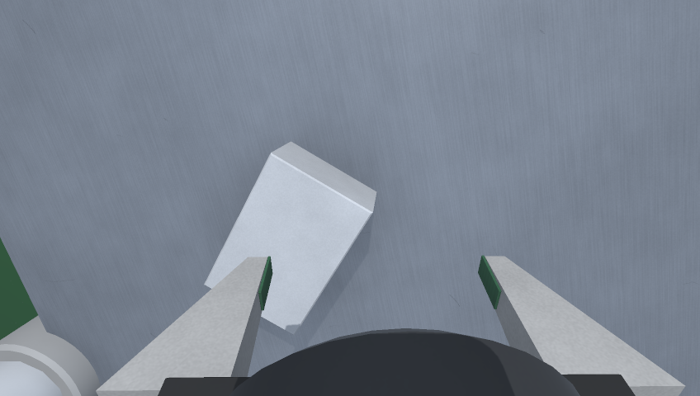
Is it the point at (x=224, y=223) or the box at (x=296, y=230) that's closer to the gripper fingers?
the box

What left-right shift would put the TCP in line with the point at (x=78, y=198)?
18.6 centimeters left

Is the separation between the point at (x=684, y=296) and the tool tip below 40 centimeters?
yes

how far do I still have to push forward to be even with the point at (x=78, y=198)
12.0 centimeters

